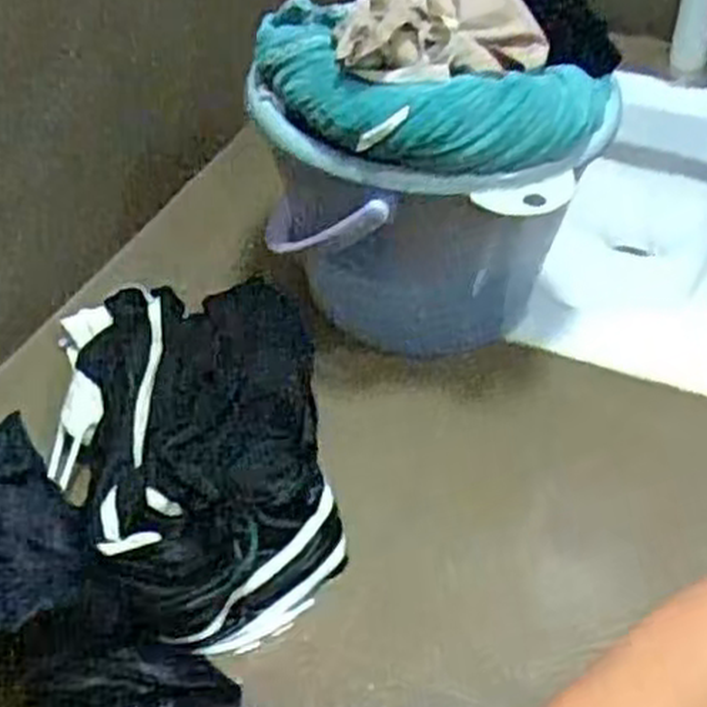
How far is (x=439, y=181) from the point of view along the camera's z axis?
0.684 m

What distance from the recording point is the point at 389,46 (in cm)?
65.5

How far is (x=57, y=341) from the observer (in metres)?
0.896

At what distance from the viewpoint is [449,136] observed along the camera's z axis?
667mm

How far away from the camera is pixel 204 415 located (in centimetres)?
77.1

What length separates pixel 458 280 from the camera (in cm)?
81.6

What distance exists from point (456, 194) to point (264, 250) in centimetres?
22.1

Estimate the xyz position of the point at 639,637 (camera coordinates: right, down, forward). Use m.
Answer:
(0.109, 0.108, 0.364)

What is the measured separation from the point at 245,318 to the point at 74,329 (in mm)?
162

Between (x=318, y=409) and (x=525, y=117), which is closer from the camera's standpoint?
(x=525, y=117)

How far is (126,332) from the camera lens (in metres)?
0.822

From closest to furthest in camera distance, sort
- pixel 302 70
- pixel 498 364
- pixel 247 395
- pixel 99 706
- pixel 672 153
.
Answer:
pixel 99 706, pixel 302 70, pixel 247 395, pixel 498 364, pixel 672 153

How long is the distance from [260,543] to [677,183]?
77.4 cm

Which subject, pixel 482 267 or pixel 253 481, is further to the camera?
pixel 482 267

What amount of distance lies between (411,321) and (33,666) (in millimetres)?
406

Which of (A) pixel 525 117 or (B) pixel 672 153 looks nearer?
(A) pixel 525 117

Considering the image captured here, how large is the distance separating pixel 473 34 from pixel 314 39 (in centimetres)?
11.9

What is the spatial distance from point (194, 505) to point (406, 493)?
0.644 feet

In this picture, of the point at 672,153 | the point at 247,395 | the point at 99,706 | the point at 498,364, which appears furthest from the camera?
the point at 672,153

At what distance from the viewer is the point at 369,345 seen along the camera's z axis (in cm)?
86.8

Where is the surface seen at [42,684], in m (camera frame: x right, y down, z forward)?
(-0.204, 0.217, 0.640)

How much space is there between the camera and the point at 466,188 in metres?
0.690

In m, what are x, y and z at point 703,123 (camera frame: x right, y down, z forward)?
(0.435, -0.286, 1.180)
